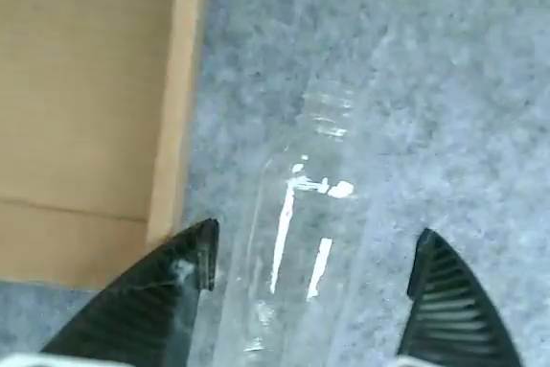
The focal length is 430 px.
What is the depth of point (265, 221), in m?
0.16
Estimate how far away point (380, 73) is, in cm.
14.2
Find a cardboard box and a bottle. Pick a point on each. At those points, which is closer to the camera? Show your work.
Cardboard box: at (69, 28), depth ~ 13.9 cm
Bottle: at (291, 286), depth ~ 16.5 cm
Depths: 13.9 < 16.5
Answer: cardboard box
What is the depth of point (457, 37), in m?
0.14
